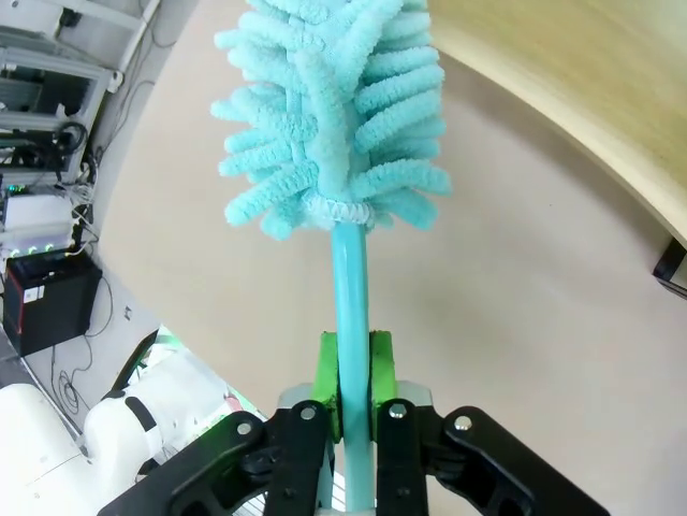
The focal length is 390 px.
Q1. What is the true 3D distance from the spot at pixel 341,352 to the spot at pixel 148,369 (cm)? Digits only.
A1. 61.5

Q2. Which has the lower depth value, the spot at pixel 512,74 or the spot at pixel 341,352?
A2. spot at pixel 341,352

Q3. Depth of the spot at pixel 148,369 from the viewer (cm)? Digits only.
A3. 60.4

Q4. Guess how far the spot at pixel 117,153 is from the lens. I need it in cm. Digits only.
A4. 162.4

